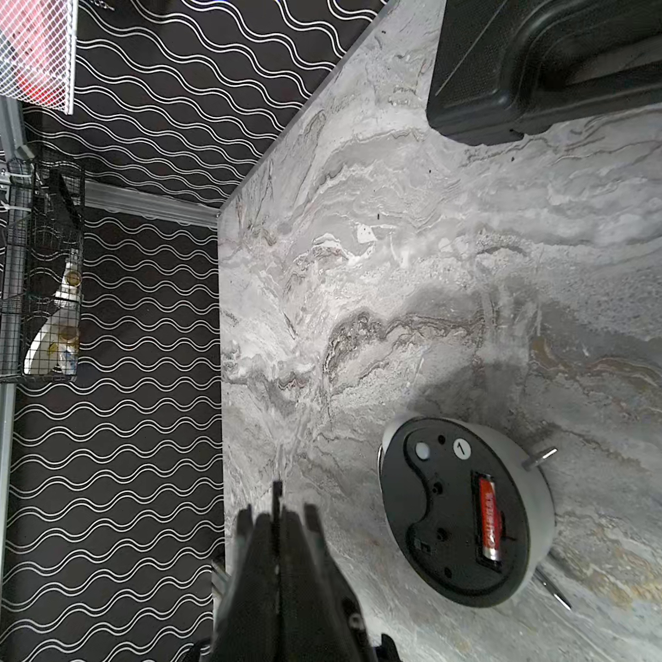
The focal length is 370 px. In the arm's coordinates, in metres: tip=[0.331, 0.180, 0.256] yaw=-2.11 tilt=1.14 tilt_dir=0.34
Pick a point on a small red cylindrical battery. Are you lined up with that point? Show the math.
Small red cylindrical battery: at (487, 490)
Spot straight below the gripper: (644, 453)
Error right in the image ≈ -0.068 m
Error up in the image ≈ -0.029 m
Image right, in the arm's axes = (cos(yaw), sin(yaw)) = (cos(-2.11), sin(-2.11)) = (-0.513, -0.858)
Image up, in the arm's axes = (-sin(yaw), cos(yaw)) = (0.858, -0.513)
Move = error right × image right + error up × image up = -0.068 × (-0.513, -0.858) + (-0.029) × (0.858, -0.513) = (0.010, 0.073) m
Target = tip + move = (0.331, 0.180) + (0.010, 0.073) = (0.341, 0.253) m
Distance to move = √(0.010² + 0.073²) = 0.074 m
Lined up (within 0.02 m)? 0.074 ≥ 0.02, so no
